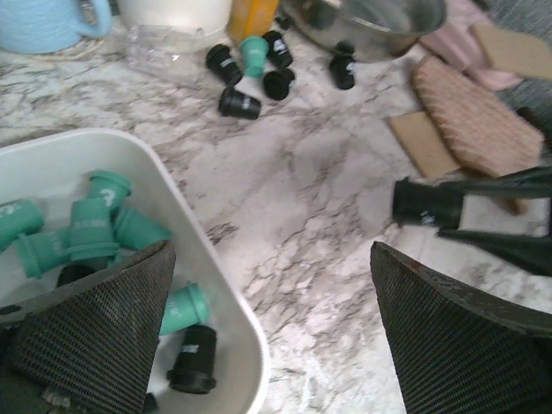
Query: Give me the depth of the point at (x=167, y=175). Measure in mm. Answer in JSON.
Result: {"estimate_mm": 270}
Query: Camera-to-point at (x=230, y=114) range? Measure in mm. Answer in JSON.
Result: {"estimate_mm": 392}
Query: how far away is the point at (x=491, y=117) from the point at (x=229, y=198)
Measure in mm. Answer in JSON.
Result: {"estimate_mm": 422}
